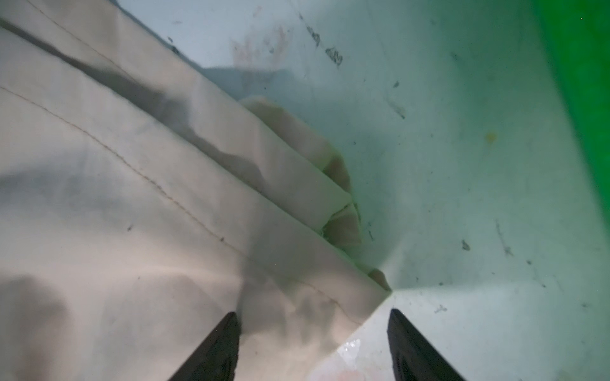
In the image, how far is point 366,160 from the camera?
0.334ft

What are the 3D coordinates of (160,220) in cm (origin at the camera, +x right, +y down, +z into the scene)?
(-6.3, 1.0, 9.1)

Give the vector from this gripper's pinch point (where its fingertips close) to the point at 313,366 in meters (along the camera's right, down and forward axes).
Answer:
(0.004, 0.027, 0.009)

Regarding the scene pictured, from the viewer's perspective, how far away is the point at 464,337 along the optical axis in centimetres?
10.7

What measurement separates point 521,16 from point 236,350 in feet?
0.555

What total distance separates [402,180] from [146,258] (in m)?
0.121

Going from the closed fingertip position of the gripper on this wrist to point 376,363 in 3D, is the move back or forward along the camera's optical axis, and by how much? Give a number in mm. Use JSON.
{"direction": "forward", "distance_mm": 23}

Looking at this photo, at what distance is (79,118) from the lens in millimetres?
96

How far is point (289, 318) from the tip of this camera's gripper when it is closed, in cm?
0.7

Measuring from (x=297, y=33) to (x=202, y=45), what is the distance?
47 millimetres

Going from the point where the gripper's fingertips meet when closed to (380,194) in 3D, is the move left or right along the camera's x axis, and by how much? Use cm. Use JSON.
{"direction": "right", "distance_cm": 3.6}

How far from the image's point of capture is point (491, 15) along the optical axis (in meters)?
0.085

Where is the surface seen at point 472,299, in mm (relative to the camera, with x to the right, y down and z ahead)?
(79, 47, 103)

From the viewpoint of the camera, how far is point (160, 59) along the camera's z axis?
100 millimetres

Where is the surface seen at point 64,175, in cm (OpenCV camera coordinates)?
(-10.9, -0.8, 9.5)

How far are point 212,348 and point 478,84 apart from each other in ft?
0.456

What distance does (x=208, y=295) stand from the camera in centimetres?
10.0

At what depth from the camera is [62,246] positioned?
9.6 cm

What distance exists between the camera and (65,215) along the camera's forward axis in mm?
94

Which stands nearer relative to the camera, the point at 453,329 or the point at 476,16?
the point at 476,16

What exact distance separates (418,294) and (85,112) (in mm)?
175

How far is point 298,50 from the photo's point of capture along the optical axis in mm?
99

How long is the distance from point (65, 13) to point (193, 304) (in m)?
0.141
